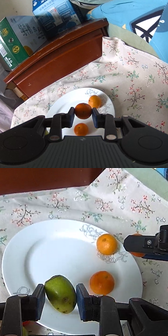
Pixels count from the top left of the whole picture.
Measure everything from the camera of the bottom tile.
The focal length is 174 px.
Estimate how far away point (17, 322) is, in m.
0.07
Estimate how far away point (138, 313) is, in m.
0.08
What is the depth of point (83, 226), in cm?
30.9
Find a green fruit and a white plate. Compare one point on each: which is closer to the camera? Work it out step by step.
Green fruit: pixel (60, 296), depth ≈ 13.9 cm
White plate: pixel (19, 248), depth ≈ 24.4 cm
Depths: 13.9 < 24.4
Closer: green fruit
